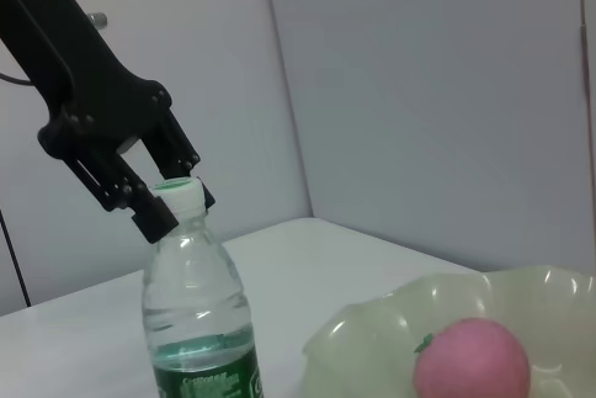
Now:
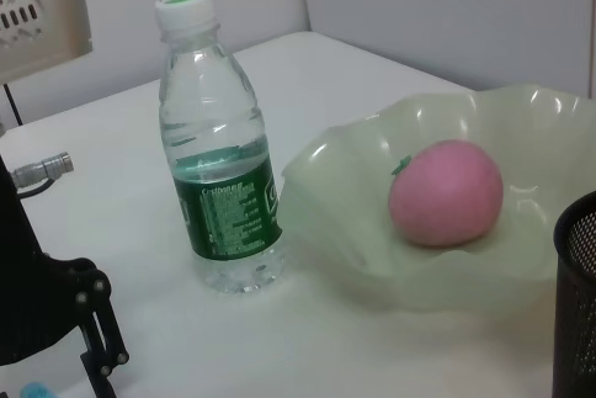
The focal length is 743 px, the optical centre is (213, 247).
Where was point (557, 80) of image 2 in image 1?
[564, 262]
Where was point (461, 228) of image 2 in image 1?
out of view
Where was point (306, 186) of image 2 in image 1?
[328, 363]
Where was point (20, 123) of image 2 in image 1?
[28, 304]
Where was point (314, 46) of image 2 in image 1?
[318, 230]
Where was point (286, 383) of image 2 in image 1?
out of view
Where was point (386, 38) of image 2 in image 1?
[388, 224]
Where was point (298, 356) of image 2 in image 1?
out of view
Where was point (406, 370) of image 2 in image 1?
out of view
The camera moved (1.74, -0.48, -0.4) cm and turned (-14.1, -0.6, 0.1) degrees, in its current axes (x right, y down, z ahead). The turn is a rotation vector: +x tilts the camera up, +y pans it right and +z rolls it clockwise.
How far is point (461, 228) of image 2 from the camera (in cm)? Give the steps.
In image 1: out of view, so can't triangulate
Depth ≈ 43.2 cm
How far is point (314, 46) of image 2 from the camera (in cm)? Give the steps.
In image 1: (318, 230)
Lens distortion: small
Corrected for the turn = (318, 230) rotated by (14.1, 0.6, -0.1) degrees = (330, 42)
Disparity in x = 330 - 314 = 16 px
Pixels from centre = 330 - 213 = 117 px
Depth = (focal length × move right - pixels from centre × move ahead) / disparity = (743 × 1.74 - 117 × (-0.4)) / 16 = (1292.82 - (-46.8)) / 16 = 1339.62 / 16 = 83.7 cm
